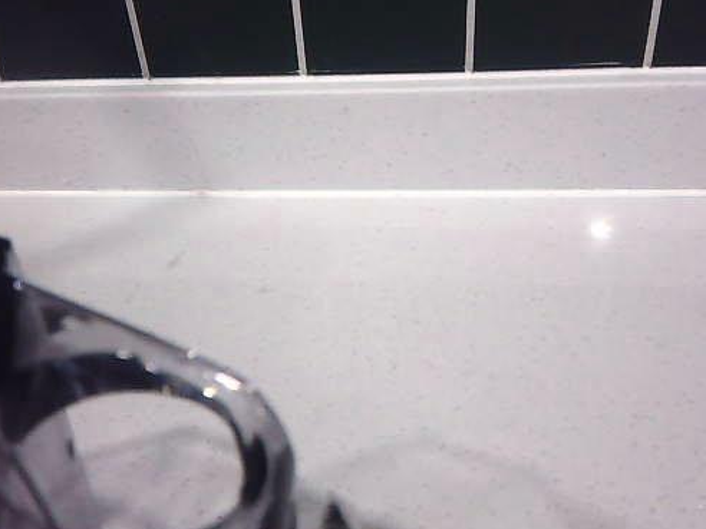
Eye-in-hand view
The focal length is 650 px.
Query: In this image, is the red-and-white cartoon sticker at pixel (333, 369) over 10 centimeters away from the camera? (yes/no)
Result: Not in view.
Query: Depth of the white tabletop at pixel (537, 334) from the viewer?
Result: 22.5 centimeters.
